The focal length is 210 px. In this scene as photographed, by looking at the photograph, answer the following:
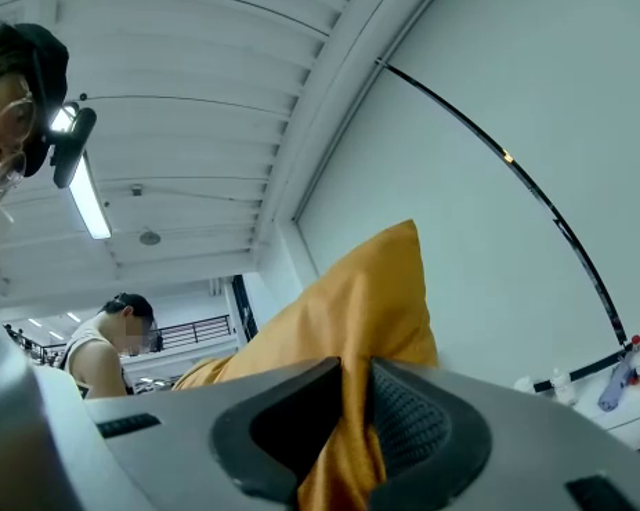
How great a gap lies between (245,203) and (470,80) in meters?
2.305

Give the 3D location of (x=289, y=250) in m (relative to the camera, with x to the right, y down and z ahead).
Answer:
(-0.314, -0.049, 2.149)

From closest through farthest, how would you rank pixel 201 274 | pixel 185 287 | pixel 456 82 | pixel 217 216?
pixel 456 82, pixel 217 216, pixel 201 274, pixel 185 287

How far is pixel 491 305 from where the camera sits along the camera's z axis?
755mm

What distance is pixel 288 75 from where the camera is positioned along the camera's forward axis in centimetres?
131.0

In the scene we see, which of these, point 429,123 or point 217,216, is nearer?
point 429,123

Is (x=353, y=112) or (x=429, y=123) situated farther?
(x=353, y=112)

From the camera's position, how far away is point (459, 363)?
900 mm

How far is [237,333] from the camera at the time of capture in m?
6.285

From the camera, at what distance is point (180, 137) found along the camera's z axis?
142.1 cm

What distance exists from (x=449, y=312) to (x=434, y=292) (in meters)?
0.140

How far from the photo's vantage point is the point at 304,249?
2194 millimetres

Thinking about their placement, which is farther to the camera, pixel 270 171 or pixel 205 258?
pixel 205 258

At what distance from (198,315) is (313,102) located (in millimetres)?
7415

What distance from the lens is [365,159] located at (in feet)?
4.459

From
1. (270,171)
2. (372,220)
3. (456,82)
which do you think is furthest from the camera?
(270,171)

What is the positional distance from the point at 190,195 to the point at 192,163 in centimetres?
37.9

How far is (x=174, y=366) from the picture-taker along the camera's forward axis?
584.6 cm

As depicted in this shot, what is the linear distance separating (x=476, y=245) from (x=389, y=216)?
0.566m

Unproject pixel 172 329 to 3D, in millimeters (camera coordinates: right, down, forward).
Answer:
(-5114, 2478, 6326)

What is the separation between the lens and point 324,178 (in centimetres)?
182.2

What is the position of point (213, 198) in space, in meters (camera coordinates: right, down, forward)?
(-1.134, -0.596, 2.090)

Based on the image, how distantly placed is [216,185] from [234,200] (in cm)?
29.0
